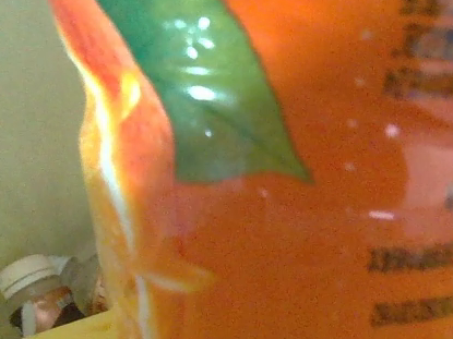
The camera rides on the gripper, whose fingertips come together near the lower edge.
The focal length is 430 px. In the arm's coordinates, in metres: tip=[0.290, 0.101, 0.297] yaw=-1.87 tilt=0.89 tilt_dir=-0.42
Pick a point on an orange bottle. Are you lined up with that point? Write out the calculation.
Orange bottle: pixel (314, 184)
Where the gripper would land if it went straight down: (289, 325)
Offset right in the picture ≈ -0.005 m, after correcting for the viewing angle (in raw pixels, the point is right of the landing spot)
Offset up in the picture ≈ 0.012 m
Picture right, in the arm's axes = (cos(yaw), sin(yaw)) = (cos(-1.87), sin(-1.87)) = (-0.295, -0.956)
Picture up, in the arm's axes = (-sin(yaw), cos(yaw)) = (0.956, -0.295)
Move = offset right * picture right + offset up * picture up = -0.005 * (-0.295, -0.956) + 0.012 * (0.956, -0.295) = (0.013, 0.001) m
Target = tip + move = (0.290, 0.101) + (0.013, 0.001) = (0.303, 0.102) m
Distance to move = sqrt(0.013^2 + 0.001^2) = 0.013 m
Lined up (within 0.02 m)? 0.013 < 0.02, so yes
